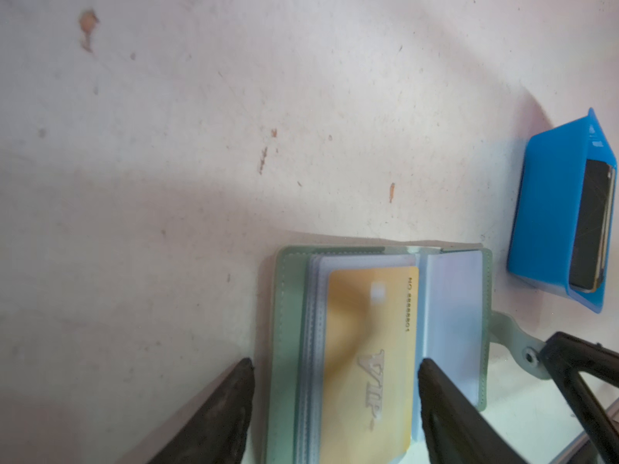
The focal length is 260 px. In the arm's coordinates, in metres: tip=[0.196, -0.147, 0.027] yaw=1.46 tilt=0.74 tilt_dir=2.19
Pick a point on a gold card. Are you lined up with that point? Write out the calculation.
Gold card: pixel (371, 303)
Going straight down, the gripper lands at: (323, 369)
Gap right in the picture ≈ 0.023 m
Gap up in the picture ≈ 0.021 m
Picture right, in the arm's axes = (cos(yaw), sin(yaw)) = (cos(1.46), sin(1.46)) = (0.111, 0.994)
Picture up, in the arm's axes = (-sin(yaw), cos(yaw)) = (-0.994, 0.111)
Move = gap right × picture right + gap up × picture up = 0.023 × (0.111, 0.994) + 0.021 × (-0.994, 0.111) = (-0.018, 0.025) m
Goal = tip + move = (0.196, -0.147) + (-0.018, 0.025) = (0.178, -0.122) m
Length of the move = √((-0.018)² + 0.025²) = 0.031 m
Lined up (within 0.02 m)? 0.031 ≥ 0.02, so no
